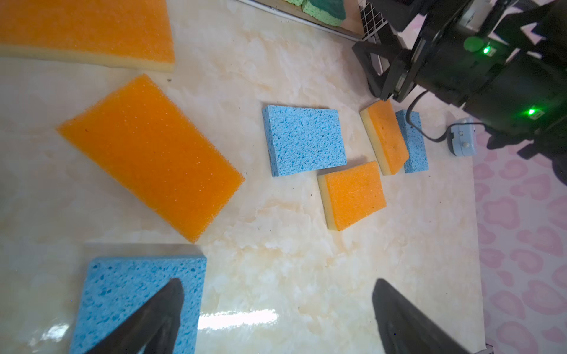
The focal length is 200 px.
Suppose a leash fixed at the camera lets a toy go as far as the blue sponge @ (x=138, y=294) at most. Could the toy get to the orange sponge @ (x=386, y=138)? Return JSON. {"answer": "no"}
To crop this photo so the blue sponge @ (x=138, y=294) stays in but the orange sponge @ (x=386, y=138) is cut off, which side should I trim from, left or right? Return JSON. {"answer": "right"}
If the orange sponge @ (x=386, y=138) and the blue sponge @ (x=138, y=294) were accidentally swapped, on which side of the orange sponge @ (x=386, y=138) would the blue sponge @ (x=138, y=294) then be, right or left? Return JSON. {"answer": "right"}
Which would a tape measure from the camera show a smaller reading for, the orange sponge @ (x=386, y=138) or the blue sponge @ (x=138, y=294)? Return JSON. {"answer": "the blue sponge"}
